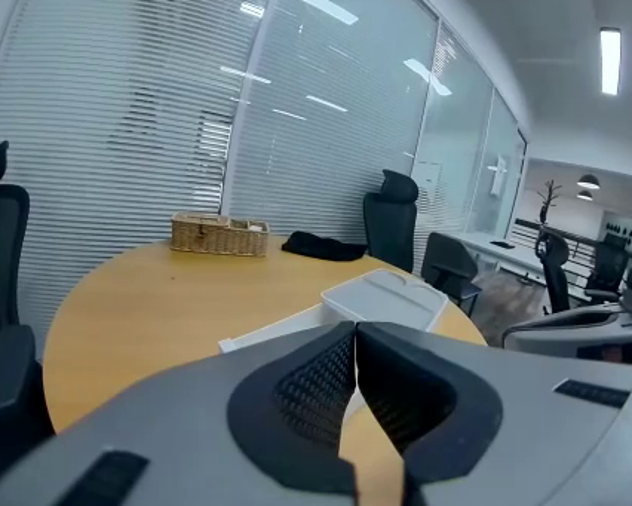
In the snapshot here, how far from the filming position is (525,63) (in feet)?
4.311

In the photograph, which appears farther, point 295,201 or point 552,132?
point 552,132

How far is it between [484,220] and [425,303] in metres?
2.432

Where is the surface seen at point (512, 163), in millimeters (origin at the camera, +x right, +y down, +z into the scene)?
(2649, -1130, 2169)

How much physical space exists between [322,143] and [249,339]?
883mm

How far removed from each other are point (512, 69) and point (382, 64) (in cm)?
229.2

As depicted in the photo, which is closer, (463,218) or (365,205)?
(365,205)

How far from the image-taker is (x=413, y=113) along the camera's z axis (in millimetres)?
1091

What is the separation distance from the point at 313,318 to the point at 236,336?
0.141m

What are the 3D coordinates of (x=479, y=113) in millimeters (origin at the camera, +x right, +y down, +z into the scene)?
(1447, -1214, 1415)

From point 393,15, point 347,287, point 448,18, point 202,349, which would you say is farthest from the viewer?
point 448,18

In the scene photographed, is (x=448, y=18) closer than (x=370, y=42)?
No

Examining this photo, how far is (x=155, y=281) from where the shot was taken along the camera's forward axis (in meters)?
0.488

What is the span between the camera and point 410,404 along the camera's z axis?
75mm

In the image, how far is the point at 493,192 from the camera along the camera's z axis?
6.676ft

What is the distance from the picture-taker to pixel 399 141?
3.710 ft

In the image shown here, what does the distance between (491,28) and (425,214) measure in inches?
82.00

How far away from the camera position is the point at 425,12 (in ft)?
2.659

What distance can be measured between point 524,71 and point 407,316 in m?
3.483

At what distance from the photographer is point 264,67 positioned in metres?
0.695

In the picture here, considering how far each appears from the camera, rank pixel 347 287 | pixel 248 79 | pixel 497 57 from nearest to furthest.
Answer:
pixel 347 287 → pixel 248 79 → pixel 497 57

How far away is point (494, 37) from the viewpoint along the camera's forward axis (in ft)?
3.716

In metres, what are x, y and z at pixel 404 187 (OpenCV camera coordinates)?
(0.477, -0.349, 1.112)
